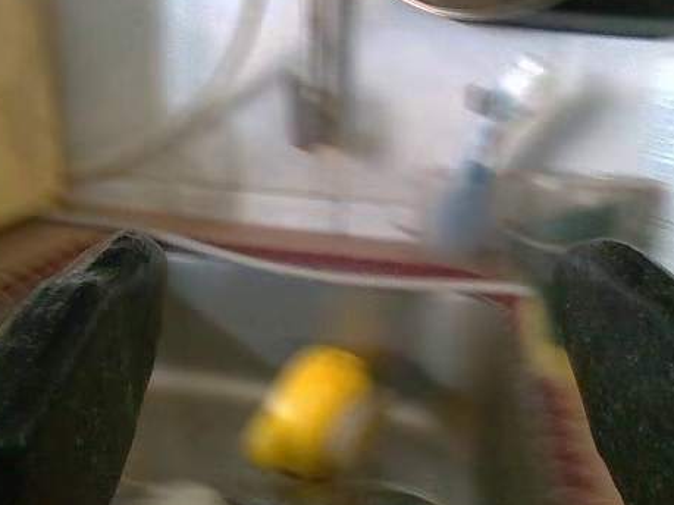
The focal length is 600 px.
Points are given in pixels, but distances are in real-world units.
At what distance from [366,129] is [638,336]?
0.495m

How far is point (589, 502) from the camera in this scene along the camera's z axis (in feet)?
0.878

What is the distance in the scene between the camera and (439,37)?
51.9 centimetres

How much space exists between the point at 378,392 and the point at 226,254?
0.180 metres

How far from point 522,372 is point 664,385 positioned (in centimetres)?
32.6

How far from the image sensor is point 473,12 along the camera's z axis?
0.476m

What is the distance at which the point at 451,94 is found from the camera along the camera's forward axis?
0.533 m

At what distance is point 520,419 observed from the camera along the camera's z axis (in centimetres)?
36.5

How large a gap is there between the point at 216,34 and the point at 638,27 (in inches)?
14.34

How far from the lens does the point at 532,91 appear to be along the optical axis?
1.468 ft

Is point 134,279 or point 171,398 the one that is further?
point 171,398

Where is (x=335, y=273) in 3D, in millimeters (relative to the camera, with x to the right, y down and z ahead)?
(-2, 18, 514)

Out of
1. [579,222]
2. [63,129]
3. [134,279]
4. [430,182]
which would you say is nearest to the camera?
[134,279]

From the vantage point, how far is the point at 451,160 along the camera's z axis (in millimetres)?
553

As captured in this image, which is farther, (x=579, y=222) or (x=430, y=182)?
(x=430, y=182)

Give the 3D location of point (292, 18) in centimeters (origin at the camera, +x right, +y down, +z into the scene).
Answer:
(-4.1, -21.5, 53.5)

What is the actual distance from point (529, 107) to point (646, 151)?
0.107 metres

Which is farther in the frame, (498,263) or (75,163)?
(75,163)

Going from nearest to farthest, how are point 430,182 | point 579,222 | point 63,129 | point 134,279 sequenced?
point 134,279 < point 579,222 < point 430,182 < point 63,129

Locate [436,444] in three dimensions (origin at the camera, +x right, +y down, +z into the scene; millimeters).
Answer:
(84, 162, 512)

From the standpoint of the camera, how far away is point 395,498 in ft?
1.417

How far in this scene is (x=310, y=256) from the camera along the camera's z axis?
538 millimetres

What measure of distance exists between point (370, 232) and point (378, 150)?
8.2 cm
